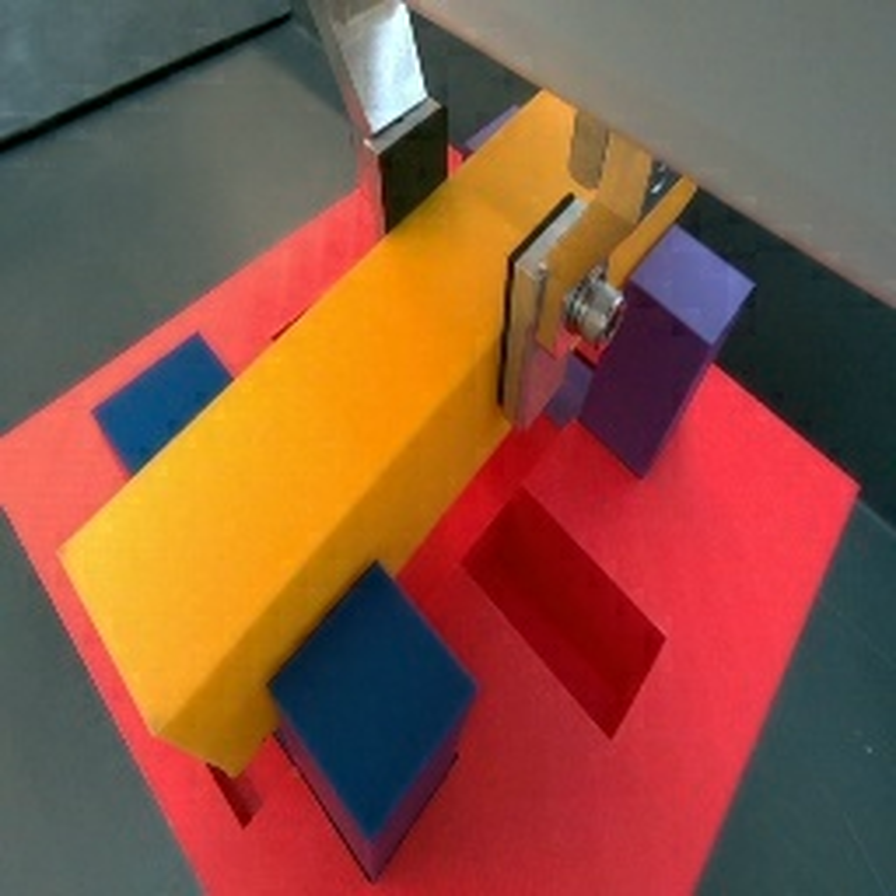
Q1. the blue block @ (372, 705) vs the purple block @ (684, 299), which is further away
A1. purple block

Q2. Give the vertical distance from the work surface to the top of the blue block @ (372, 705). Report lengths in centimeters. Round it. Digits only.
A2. 11

